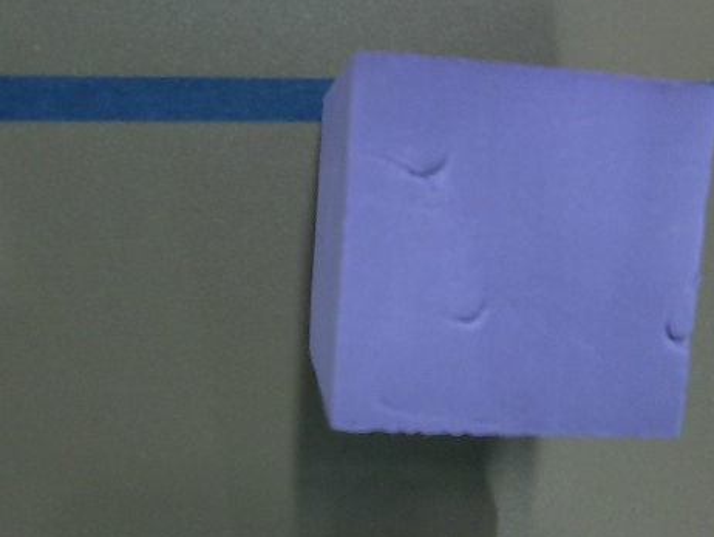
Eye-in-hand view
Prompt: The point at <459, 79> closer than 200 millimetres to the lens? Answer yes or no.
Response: yes

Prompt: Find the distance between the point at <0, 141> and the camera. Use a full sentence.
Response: Seen from the camera, the point at <0, 141> lies at a depth of 16.0 centimetres.

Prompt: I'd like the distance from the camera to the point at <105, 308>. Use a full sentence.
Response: From where the picture was taken, the point at <105, 308> is about 16.6 centimetres away.

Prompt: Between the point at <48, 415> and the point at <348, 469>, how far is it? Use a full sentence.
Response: Between the point at <348, 469> and the point at <48, 415>, the distance is 7.3 centimetres.

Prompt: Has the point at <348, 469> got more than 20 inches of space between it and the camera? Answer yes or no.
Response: no

